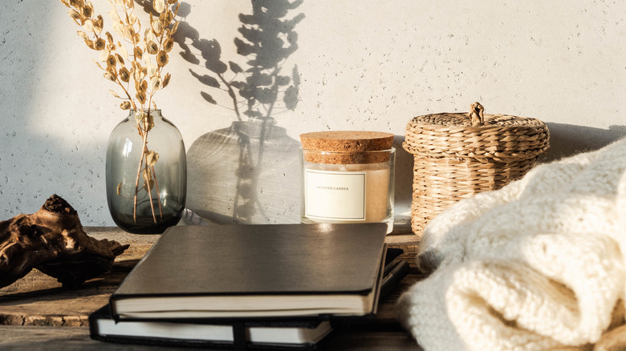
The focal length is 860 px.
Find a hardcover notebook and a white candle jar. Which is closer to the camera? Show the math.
Hardcover notebook: at (256, 273), depth ≈ 64.2 cm
White candle jar: at (347, 177), depth ≈ 81.5 cm
Compare the depths: 64.2 < 81.5
Closer to the camera: hardcover notebook
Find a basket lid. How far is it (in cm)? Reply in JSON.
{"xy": [476, 136], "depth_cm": 78.4}
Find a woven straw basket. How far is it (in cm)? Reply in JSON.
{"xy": [467, 157], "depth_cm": 79.4}
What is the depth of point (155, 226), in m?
0.890
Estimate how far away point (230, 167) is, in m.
0.936
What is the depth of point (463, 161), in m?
0.804
